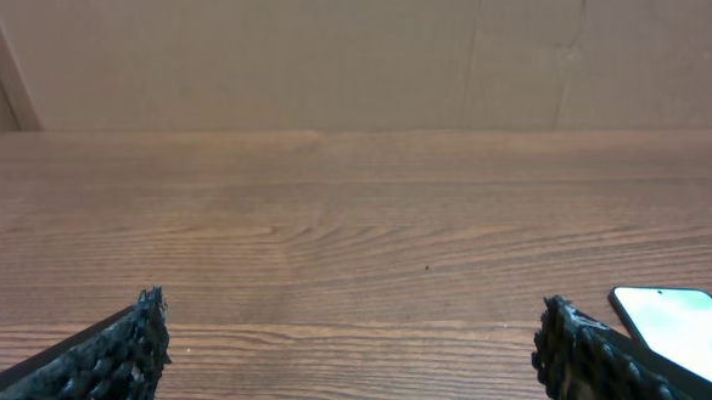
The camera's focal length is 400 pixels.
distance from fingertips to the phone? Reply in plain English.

From the fingertips, the distance to the phone comes to 313 millimeters.

